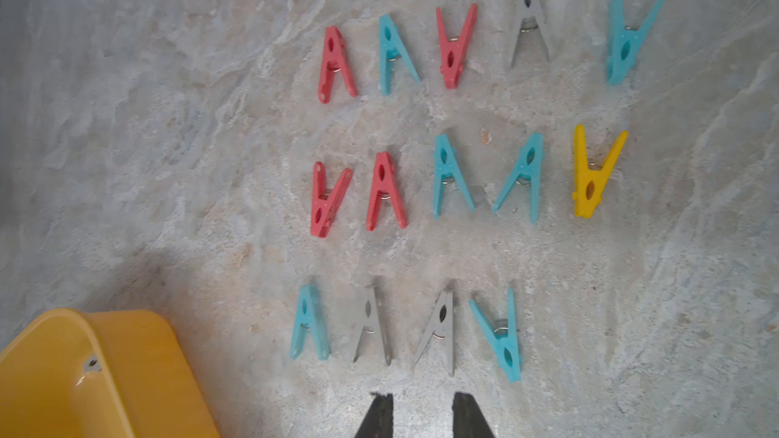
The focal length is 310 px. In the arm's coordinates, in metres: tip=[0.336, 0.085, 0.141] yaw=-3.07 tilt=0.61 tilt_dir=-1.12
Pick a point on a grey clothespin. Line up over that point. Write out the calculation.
Grey clothespin: pixel (440, 327)
Spot straight below the gripper: (469, 326)
Error right in the image ≈ -0.019 m
Error up in the image ≈ 0.000 m
Image right, in the arm's axes = (cos(yaw), sin(yaw)) = (cos(-3.07), sin(-3.07)) = (-0.997, -0.072)
Image up, in the arm's axes = (-sin(yaw), cos(yaw)) = (0.072, -0.997)
Move = error right * image right + error up * image up = -0.019 * (-0.997, -0.072) + 0.000 * (0.072, -0.997) = (0.019, 0.001) m
Goal = tip + move = (0.336, 0.085) + (0.019, 0.001) = (0.355, 0.086) m
Length of the move = sqrt(0.019^2 + 0.001^2) = 0.019 m
Already lined up (within 0.02 m)? 0.019 < 0.02, so yes
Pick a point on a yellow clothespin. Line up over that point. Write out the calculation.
Yellow clothespin: pixel (591, 179)
Spot straight below the gripper: (469, 326)
Error right in the image ≈ 0.079 m
Error up in the image ≈ 0.091 m
Image right, in the arm's axes = (cos(yaw), sin(yaw)) = (cos(-3.07), sin(-3.07)) = (-0.997, -0.072)
Image up, in the arm's axes = (-sin(yaw), cos(yaw)) = (0.072, -0.997)
Move = error right * image right + error up * image up = 0.079 * (-0.997, -0.072) + 0.091 * (0.072, -0.997) = (-0.072, -0.096) m
Goal = tip + move = (0.336, 0.085) + (-0.072, -0.096) = (0.264, -0.011) m
Length of the move = sqrt((-0.072)^2 + (-0.096)^2) = 0.120 m
Already lined up (within 0.02 m)? 0.120 >= 0.02, so no
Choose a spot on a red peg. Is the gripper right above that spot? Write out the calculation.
Red peg: pixel (455, 49)
Spot straight below the gripper: (469, 326)
Error right in the image ≈ -0.006 m
Error up in the image ≈ 0.183 m
Image right, in the arm's axes = (cos(yaw), sin(yaw)) = (cos(-3.07), sin(-3.07)) = (-0.997, -0.072)
Image up, in the arm's axes = (-sin(yaw), cos(yaw)) = (0.072, -0.997)
Move = error right * image right + error up * image up = -0.006 * (-0.997, -0.072) + 0.183 * (0.072, -0.997) = (0.019, -0.182) m
Goal = tip + move = (0.336, 0.085) + (0.019, -0.182) = (0.355, -0.097) m
Length of the move = sqrt(0.019^2 + (-0.182)^2) = 0.183 m
Lined up (within 0.02 m)? 0.183 >= 0.02, so no
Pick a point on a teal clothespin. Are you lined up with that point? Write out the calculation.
Teal clothespin: pixel (527, 168)
Spot straight below the gripper: (469, 326)
Error right in the image ≈ 0.041 m
Error up in the image ≈ 0.100 m
Image right, in the arm's axes = (cos(yaw), sin(yaw)) = (cos(-3.07), sin(-3.07)) = (-0.997, -0.072)
Image up, in the arm's axes = (-sin(yaw), cos(yaw)) = (0.072, -0.997)
Move = error right * image right + error up * image up = 0.041 * (-0.997, -0.072) + 0.100 * (0.072, -0.997) = (-0.034, -0.103) m
Goal = tip + move = (0.336, 0.085) + (-0.034, -0.103) = (0.302, -0.018) m
Length of the move = sqrt((-0.034)^2 + (-0.103)^2) = 0.108 m
Lined up (within 0.02 m)? 0.108 >= 0.02, so no
